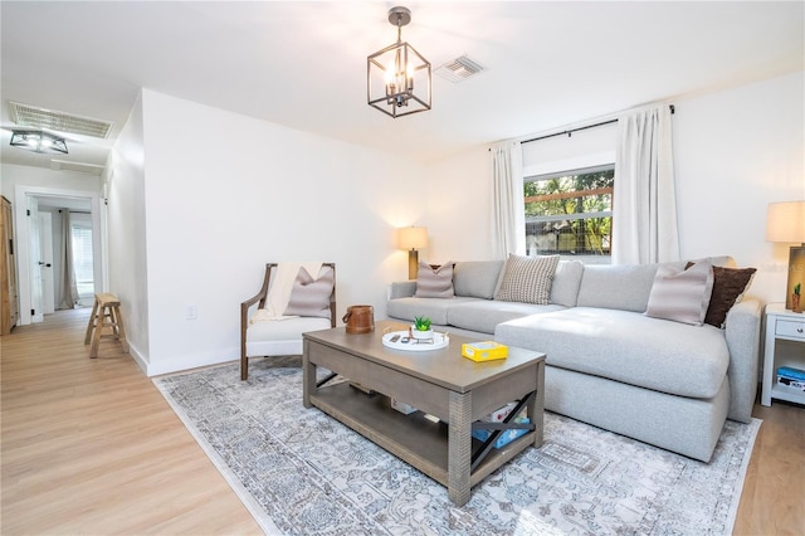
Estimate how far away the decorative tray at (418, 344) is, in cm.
183.4
